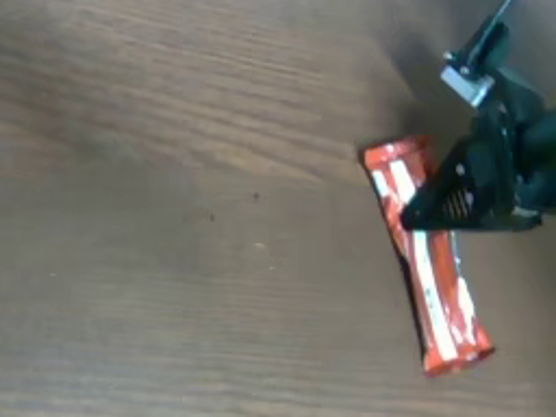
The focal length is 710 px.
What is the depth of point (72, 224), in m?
0.454
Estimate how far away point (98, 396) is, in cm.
43.5
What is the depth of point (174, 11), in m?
0.516
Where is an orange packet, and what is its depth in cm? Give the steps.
Position in the image: (455, 337)
Edge pixels: (390, 144), (462, 367)
Span in pixels = sqrt((462 - 390)^2 + (367 - 144)^2) = 234 px
Actual span: about 17.6 cm
Distance from the camera = focal length * actual span / span in pixels = 710 * 17.6 / 234 = 53.4 cm
